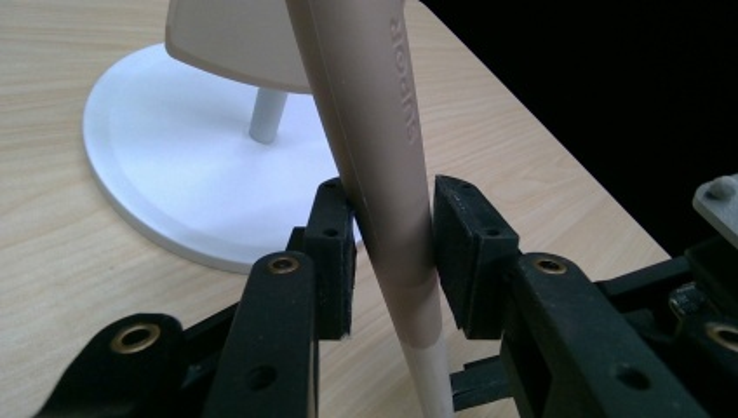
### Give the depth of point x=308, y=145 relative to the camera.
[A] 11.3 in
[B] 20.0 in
[A] 11.3 in

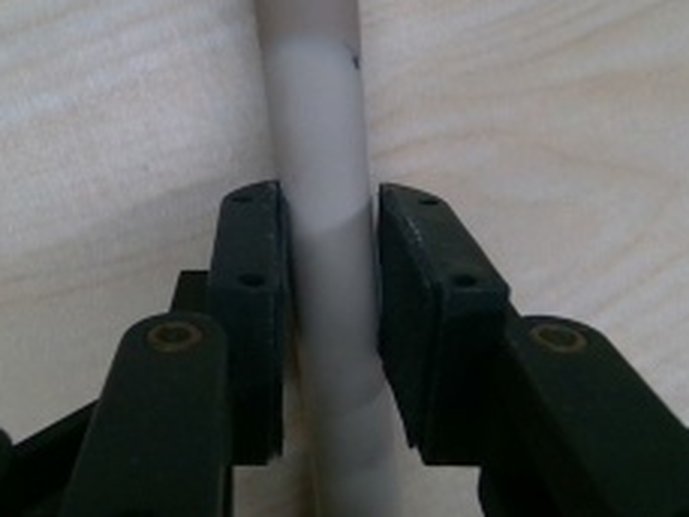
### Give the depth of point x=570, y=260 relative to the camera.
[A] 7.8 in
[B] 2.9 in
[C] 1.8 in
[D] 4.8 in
[D] 4.8 in

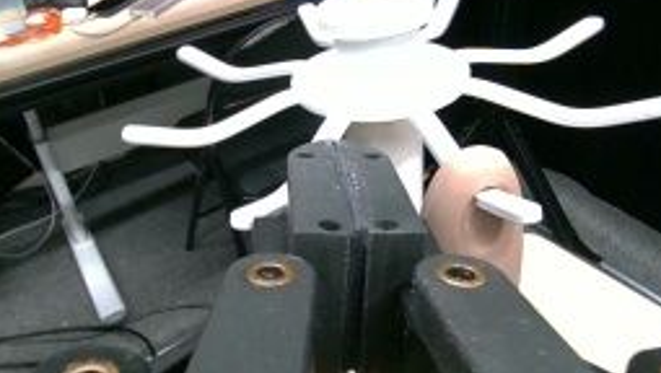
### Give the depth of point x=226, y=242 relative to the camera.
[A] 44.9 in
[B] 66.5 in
[B] 66.5 in

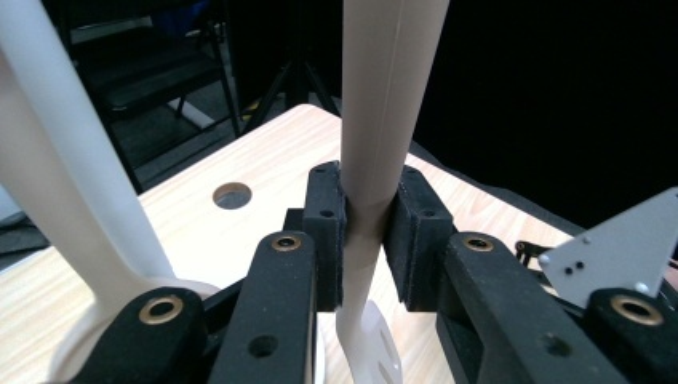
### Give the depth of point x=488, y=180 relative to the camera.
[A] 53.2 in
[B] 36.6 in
[A] 53.2 in

